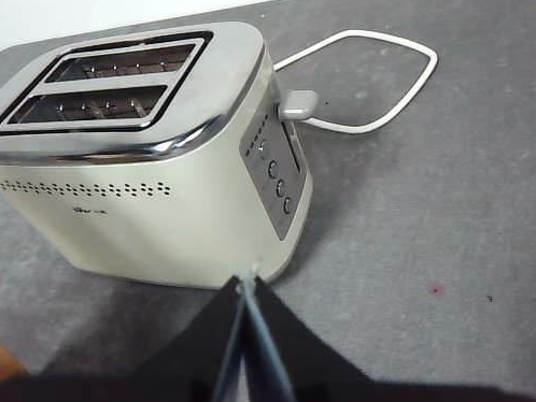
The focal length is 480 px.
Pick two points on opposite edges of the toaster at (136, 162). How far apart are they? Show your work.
Actual size ≈ 21.6 cm
Opposite edges: (130, 277), (144, 33)
Size in pixels = √((144 - 130)² + (277 - 33)²) = 244 px
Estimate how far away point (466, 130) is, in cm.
47.3
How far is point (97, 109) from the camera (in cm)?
38.9
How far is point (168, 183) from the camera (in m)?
0.314
